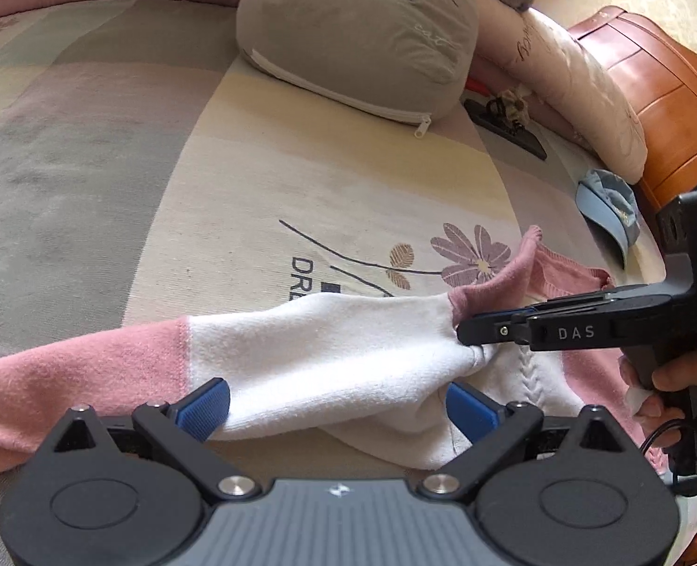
Query: The long pale pillow at (576, 78) or the grey pillow at (356, 45), farther from camera?
Result: The long pale pillow.
Query: How far is the long pale pillow at (576, 78) located from the grey pillow at (356, 45)?
Result: Roughly 54.6 centimetres.
Query: How far is the hair clip at (516, 108) from where the picture was taken?
Result: Roughly 46.8 centimetres.
Query: Give me the range from the camera to the spot at (354, 235).
Result: Roughly 26.6 centimetres.
Query: Tell me the distance from the viewpoint to the blue cap at (610, 209).
Result: Roughly 47.8 centimetres.
Query: Is the spot at (513, 33) more remote from the camera than the spot at (257, 325)?
Result: Yes.
